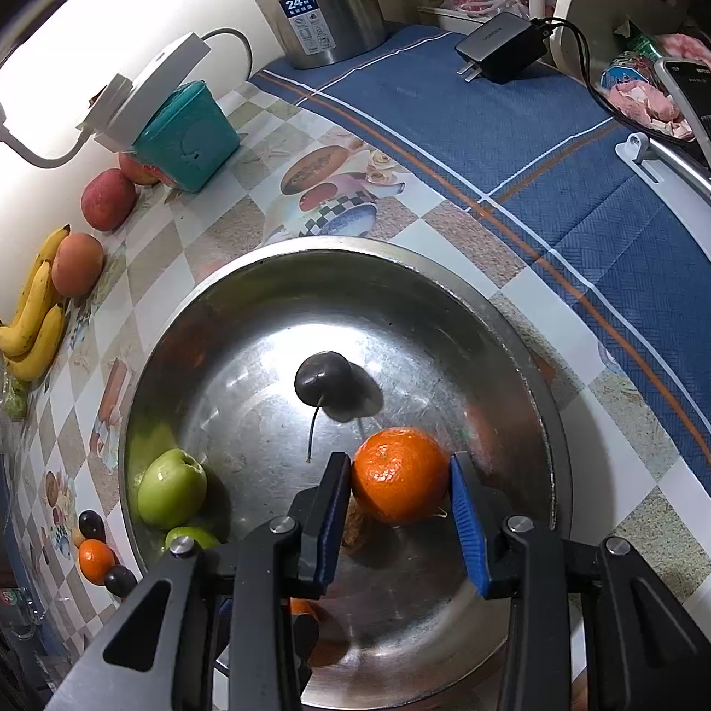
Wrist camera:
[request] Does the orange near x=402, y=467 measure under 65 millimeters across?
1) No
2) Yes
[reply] 2
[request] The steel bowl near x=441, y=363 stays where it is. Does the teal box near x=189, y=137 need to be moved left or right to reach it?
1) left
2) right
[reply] 2
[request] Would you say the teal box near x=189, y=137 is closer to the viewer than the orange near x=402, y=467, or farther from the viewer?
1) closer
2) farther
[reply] 2
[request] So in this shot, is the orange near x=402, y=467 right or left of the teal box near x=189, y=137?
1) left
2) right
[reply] 2
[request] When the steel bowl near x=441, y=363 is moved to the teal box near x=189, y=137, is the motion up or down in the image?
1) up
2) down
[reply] 1
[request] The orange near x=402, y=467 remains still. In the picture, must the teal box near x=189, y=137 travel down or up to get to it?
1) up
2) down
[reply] 2
